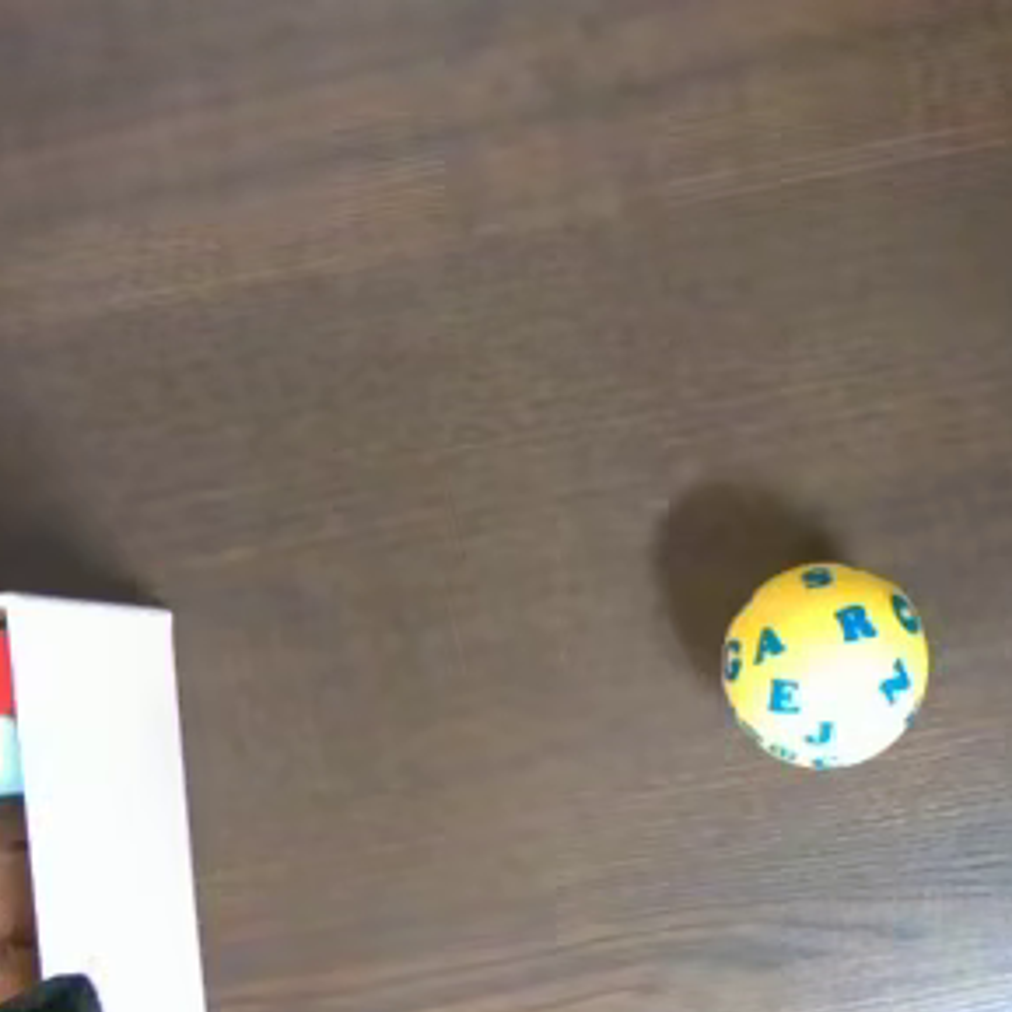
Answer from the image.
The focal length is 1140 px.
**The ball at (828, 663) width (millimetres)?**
63 millimetres

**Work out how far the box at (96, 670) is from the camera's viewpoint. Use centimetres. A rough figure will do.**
It's roughly 34 centimetres from the lens.

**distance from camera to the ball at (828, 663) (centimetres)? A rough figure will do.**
It's roughly 34 centimetres from the lens.

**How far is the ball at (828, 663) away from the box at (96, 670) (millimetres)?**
It's about 219 millimetres.

